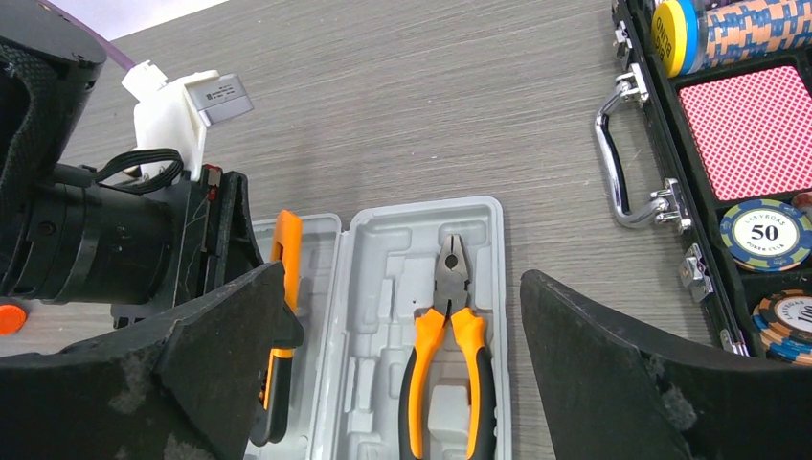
**Question:** If the arm slides the pliers at x=449, y=309 to the left in the image, does that move it away from or toward the chip at x=765, y=227?
**Answer:** away from

**Question:** After a left-right flip of the picture, where would the chip at x=765, y=227 sit relative to the pliers at x=449, y=309: right or left?
**Answer:** left

